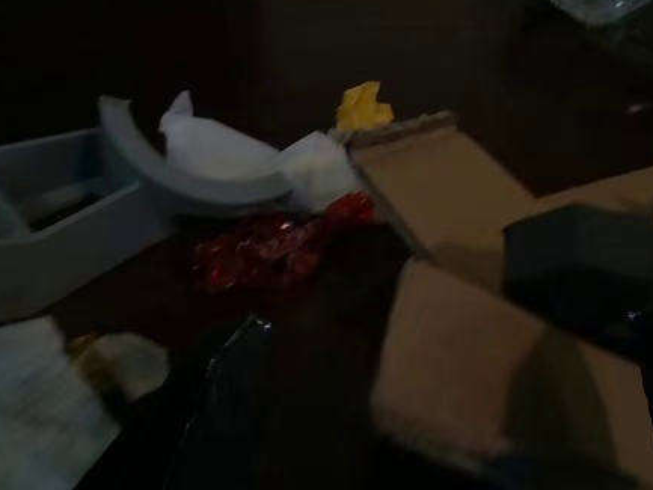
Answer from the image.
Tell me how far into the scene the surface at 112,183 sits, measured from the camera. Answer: 8.4 inches
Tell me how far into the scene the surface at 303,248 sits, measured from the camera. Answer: 7.8 inches
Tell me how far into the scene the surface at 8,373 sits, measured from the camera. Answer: 5.4 inches
